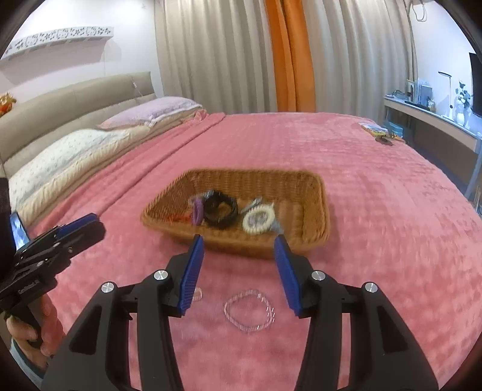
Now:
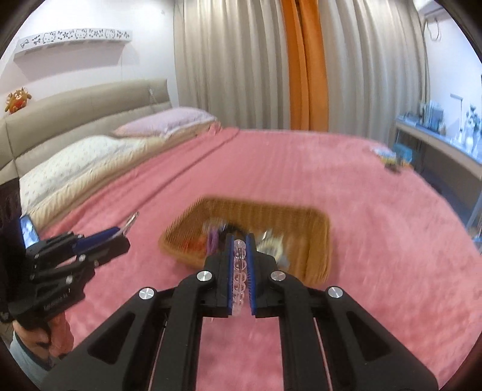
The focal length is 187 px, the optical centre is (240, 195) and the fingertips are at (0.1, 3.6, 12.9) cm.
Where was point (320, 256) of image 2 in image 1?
[316, 218]
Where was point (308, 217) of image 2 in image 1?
[300, 182]
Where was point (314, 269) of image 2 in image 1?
[311, 232]
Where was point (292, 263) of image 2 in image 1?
[287, 228]
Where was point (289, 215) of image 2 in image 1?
[279, 180]
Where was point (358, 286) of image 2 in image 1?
[362, 251]
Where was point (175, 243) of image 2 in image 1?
[160, 218]
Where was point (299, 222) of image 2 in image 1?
[290, 187]
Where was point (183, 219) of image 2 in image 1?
[167, 193]
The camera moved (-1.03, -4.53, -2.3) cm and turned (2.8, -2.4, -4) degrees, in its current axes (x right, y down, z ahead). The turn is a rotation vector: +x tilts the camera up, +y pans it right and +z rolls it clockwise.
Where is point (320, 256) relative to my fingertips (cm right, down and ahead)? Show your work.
Match in image 1: (316, 218)
Lens distortion: too large to triangulate
Depth by eye: about 26.9 cm
Right of the camera: about 12.9 cm
Down from the camera: about 9.8 cm
Offset = (right, down, depth) - fingertips = (12.9, 9.8, 26.9) - (0.1, 3.6, 12.9) = (12.8, 6.2, 14.0) cm
Between the fingers? no
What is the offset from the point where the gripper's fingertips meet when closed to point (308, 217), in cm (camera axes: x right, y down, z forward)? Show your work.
Match in image 1: (300, 182)
Lens distortion: too large to triangulate
Depth by eye: about 35.9 cm
Right of the camera: about 13.8 cm
Down from the camera: about 4.5 cm
Offset = (right, down, depth) - fingertips = (13.8, 4.5, 35.9) - (0.1, 3.6, 12.9) = (13.7, 0.9, 23.0) cm
Between the fingers? no
